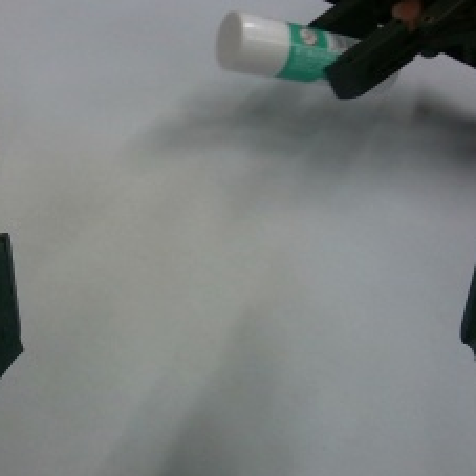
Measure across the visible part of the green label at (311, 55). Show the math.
True span ≈ 2.3 cm
Opposite edges: (306, 80), (317, 29)
Span in pixels = √((317 − 306)² + (80 − 29)²) = 52 px
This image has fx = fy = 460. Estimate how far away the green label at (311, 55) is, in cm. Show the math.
Depth = focal length × true span / span in pixels = 460 × 2.3 / 52 = 20.3 cm
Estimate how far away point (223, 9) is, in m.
0.377
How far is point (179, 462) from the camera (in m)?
0.144
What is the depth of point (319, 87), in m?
0.328
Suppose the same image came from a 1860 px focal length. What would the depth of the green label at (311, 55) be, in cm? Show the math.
Depth = focal length × true span / span in pixels = 1860 × 2.3 / 52 = 82.3 cm
